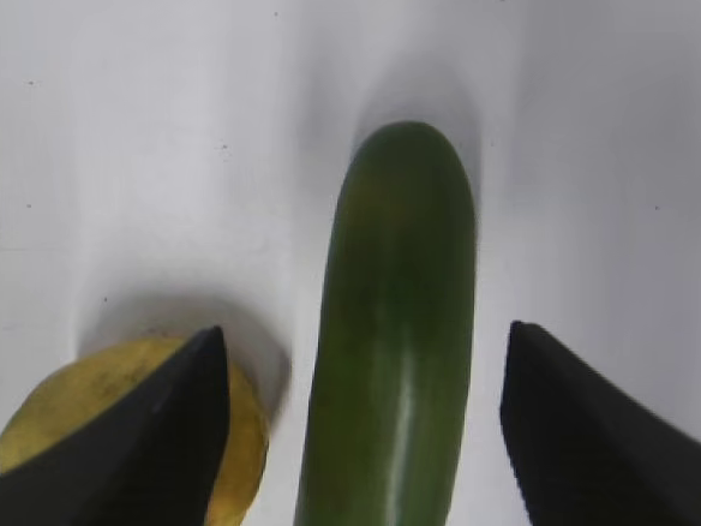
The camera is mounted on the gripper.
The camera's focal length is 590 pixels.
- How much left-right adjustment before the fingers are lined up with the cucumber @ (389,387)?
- Right 0.7 centimeters
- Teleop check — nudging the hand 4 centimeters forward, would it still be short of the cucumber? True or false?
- False
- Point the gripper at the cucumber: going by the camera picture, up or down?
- Down
